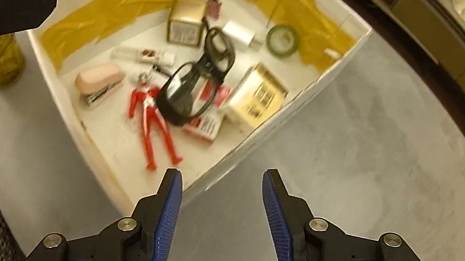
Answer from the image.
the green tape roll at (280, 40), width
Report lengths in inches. 1.9 inches
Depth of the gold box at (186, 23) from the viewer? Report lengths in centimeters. 29.9 centimeters
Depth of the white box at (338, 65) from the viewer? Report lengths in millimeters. 210 millimeters
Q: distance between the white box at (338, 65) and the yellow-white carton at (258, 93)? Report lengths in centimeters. 9.6 centimeters
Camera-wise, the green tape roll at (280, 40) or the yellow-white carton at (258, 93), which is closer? the yellow-white carton
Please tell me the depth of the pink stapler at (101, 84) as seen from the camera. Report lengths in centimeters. 25.5 centimeters
